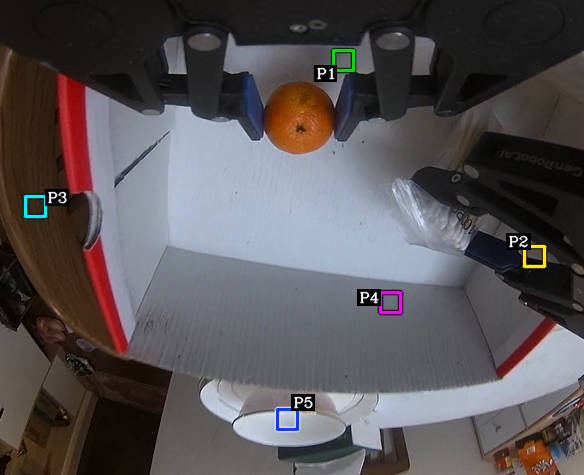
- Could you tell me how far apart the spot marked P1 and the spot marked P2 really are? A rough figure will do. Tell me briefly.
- The distance is about 19 cm.
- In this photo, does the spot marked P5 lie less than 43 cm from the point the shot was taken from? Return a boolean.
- true
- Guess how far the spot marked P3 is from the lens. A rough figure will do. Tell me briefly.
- Roughly 23 cm from the viewpoint.
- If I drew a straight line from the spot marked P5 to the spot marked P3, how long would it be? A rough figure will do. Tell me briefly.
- Around 34 cm, point to point.
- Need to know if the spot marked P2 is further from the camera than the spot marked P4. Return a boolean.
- false
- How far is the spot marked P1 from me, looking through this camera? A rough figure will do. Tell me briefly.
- Maybe 16 cm.
